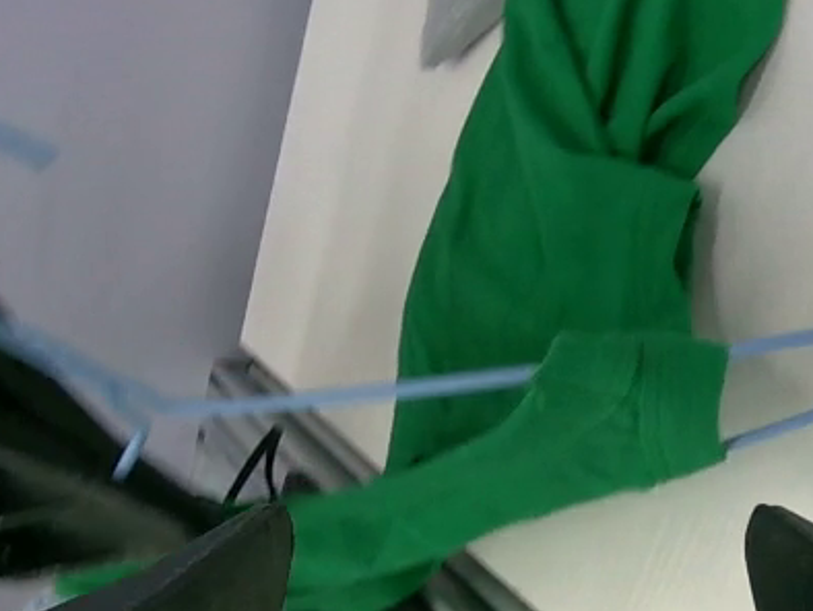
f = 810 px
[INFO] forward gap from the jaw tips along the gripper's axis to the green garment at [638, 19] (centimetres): 29
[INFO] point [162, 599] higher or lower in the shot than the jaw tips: lower
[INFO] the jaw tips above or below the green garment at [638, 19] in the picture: below
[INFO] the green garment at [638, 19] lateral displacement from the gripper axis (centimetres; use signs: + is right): 5
